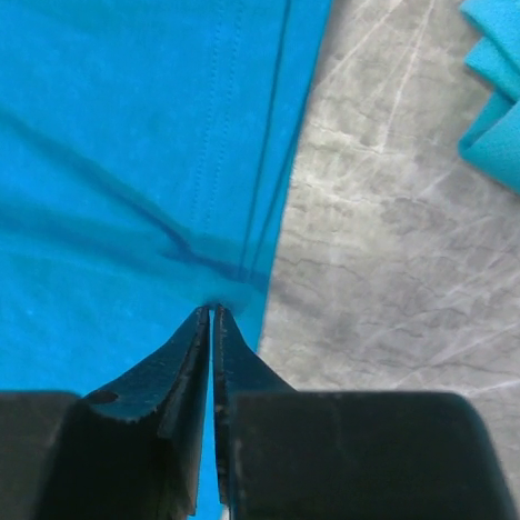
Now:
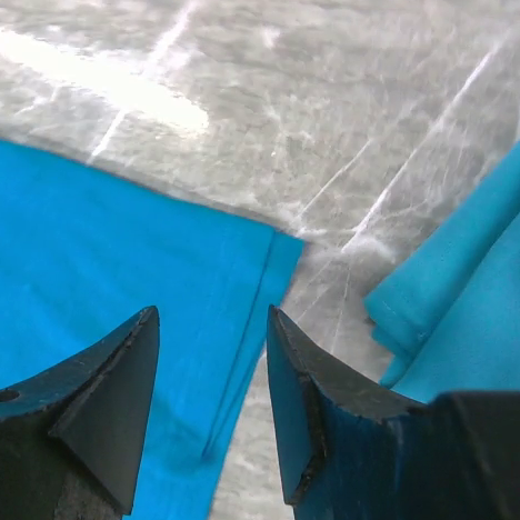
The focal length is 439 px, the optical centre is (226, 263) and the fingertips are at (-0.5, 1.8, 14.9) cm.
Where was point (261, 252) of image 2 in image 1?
out of view
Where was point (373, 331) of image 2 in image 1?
[469, 53]
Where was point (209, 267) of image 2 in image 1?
out of view
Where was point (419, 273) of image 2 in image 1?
out of view
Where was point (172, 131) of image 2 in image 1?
out of view
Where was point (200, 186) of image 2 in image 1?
out of view
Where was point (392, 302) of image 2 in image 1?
out of view
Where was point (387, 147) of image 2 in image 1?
out of view
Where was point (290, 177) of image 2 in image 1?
out of view
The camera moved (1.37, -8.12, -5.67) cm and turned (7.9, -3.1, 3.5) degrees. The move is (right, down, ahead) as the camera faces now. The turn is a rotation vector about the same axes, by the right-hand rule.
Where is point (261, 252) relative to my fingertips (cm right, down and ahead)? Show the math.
In image 1: out of view, so can't triangulate
Estimated depth ≈ 20.2 cm
Right of the camera = (x − centre x) × depth ÷ focal length = (261 − 226) × 20.2 ÷ 439 = 1.6 cm
Down from the camera = (y − centre y) × depth ÷ focal length = (252 − 263) × 20.2 ÷ 439 = -0.5 cm
From the fingertips = (right, down, depth) − fingertips = (1.6, -0.5, 20.2) − (-0.5, 1.8, 14.9) = (2.1, -2.3, 5.3) cm
Would the fingertips close on that exact spot? no
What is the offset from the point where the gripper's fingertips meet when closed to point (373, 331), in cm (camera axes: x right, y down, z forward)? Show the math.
In image 1: (469, 53)
Lens distortion: small
Without the rotation = (469, 53) rotated by (-7.9, 3.1, -3.5) degrees = (475, 104)
Parallax in y = 104 − 331 = -227 px
Pixels from centre = 104 − 263 = -159 px
Depth = (focal length × move down − pixels from centre × move ahead) ÷ parallax = (439 × (-8.12) − (-159) × (-5.67)) ÷ (-227) = (-3564.68 − 901.53) ÷ (-227) = -4466.21 ÷ (-227) = 19.7 cm
Right of the camera = (x − centre x) × depth ÷ focal length = (373 − 226) × 19.7 ÷ 439 = 6.6 cm
Down from the camera = (y − centre y) × depth ÷ focal length = (331 − 263) × 19.7 ÷ 439 = 3.1 cm
From the fingertips = (right, down, depth) − fingertips = (6.6, 3.1, 19.7) − (-0.5, 1.8, 14.9) = (7.1, 1.3, 4.8) cm
Would the fingertips close on that exact spot? no
